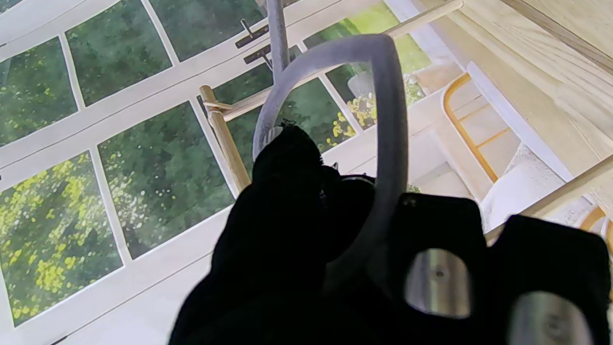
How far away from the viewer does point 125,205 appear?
1.741 feet

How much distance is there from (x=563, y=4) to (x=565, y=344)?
1.052ft

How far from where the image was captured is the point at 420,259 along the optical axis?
86 mm

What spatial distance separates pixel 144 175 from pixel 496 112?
0.60 m

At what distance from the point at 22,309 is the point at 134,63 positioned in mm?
436

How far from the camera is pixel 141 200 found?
530mm

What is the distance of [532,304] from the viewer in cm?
7.0

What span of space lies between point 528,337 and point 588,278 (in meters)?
0.02

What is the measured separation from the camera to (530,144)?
0.47 meters

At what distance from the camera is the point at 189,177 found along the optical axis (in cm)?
52.9

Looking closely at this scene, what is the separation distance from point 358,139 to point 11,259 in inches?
22.74

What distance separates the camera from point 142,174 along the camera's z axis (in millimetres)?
544

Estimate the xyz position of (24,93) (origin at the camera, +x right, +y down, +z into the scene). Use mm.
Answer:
(-534, -149, 627)

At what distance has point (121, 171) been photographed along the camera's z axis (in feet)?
1.81

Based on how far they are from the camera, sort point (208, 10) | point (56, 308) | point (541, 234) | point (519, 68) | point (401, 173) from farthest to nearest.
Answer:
point (208, 10) > point (56, 308) > point (519, 68) > point (401, 173) > point (541, 234)

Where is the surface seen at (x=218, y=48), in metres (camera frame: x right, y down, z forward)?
(-0.162, -0.230, 0.594)

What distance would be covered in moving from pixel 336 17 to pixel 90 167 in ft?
1.67

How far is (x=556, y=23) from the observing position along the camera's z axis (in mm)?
278

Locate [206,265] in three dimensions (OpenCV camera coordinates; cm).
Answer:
(-14.7, 13.6, 48.2)

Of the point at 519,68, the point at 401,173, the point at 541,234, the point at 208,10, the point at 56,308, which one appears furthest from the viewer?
the point at 208,10

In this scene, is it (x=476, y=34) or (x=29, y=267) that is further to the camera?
(x=29, y=267)

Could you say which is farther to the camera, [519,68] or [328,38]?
[328,38]

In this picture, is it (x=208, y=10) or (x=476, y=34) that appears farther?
(x=208, y=10)
